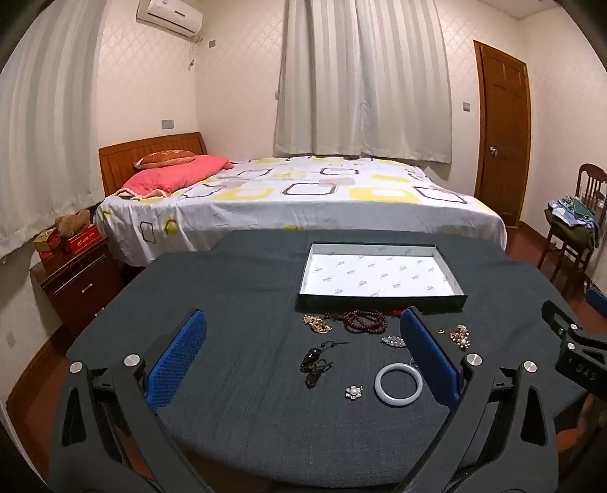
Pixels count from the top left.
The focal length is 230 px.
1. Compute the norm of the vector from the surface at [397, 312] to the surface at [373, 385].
152 mm.
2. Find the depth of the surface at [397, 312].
381 mm.
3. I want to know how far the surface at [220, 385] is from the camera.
273 mm.
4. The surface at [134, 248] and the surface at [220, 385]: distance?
1048 mm.
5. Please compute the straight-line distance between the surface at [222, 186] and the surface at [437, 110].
1935 mm.
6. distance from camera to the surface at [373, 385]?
268 mm.
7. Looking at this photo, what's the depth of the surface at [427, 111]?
1632 mm.
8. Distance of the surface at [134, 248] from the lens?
975 mm.
